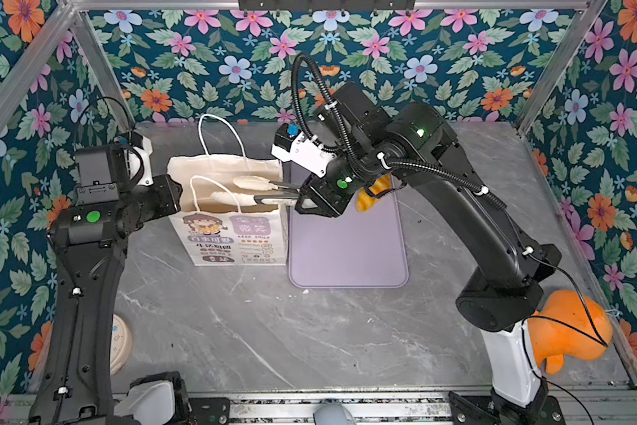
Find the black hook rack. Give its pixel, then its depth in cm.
(246, 3), 93.2 cm
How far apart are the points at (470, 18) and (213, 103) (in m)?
0.722
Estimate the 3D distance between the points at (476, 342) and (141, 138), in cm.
76.4
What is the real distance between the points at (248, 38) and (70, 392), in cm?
84.9
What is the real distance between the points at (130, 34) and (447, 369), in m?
1.048
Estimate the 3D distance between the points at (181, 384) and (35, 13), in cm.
78.9
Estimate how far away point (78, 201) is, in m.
0.545
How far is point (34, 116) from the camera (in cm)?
86.7
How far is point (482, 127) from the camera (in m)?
1.241
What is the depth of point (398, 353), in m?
0.841
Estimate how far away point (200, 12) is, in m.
0.989
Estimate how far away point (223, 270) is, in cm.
94.9
